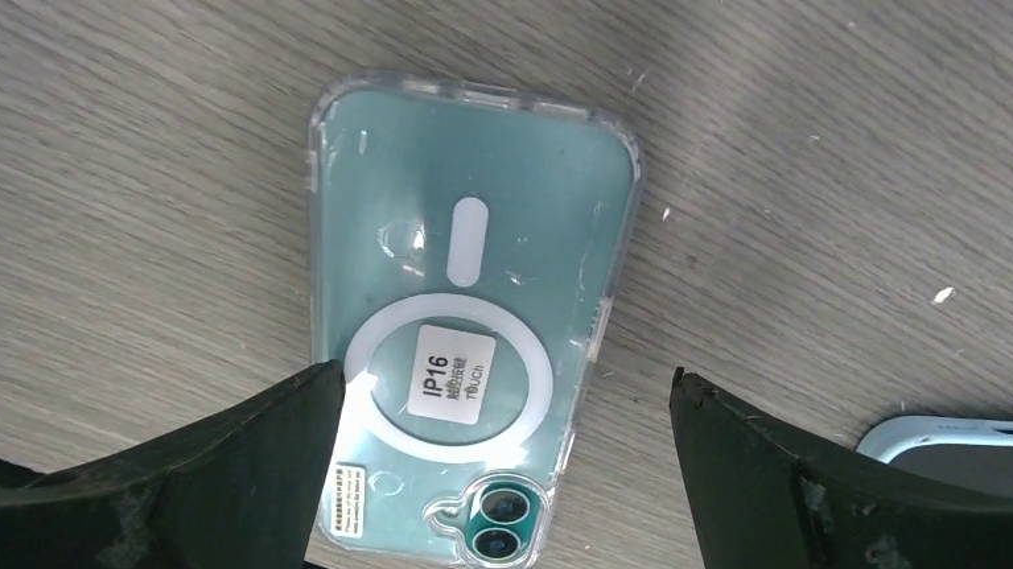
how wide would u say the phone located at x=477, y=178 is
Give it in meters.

0.076 meters

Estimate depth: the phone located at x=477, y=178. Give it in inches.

Maybe 5.1 inches.

